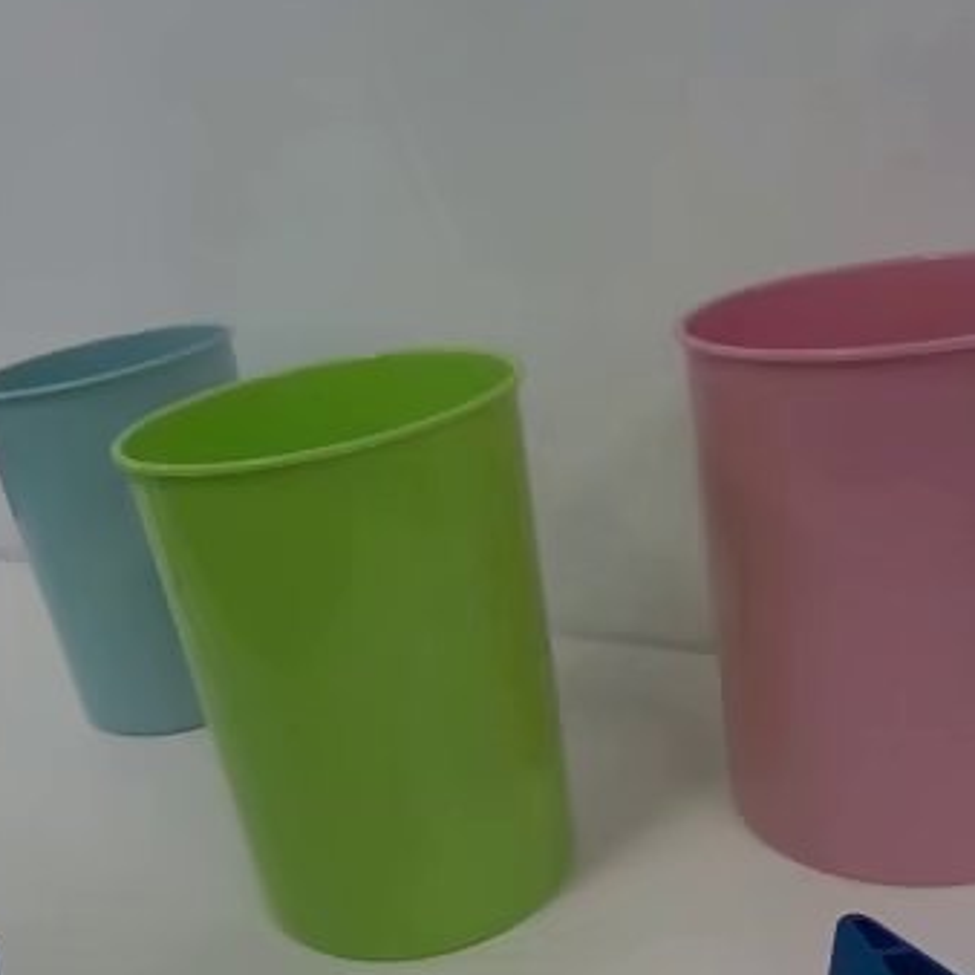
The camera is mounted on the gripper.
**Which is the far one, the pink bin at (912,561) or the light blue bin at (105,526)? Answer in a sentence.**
The more distant is the light blue bin.

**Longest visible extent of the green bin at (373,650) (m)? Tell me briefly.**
0.265 metres.

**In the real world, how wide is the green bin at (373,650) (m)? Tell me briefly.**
0.140 metres

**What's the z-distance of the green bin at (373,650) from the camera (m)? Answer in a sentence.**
Its depth is about 0.404 metres.

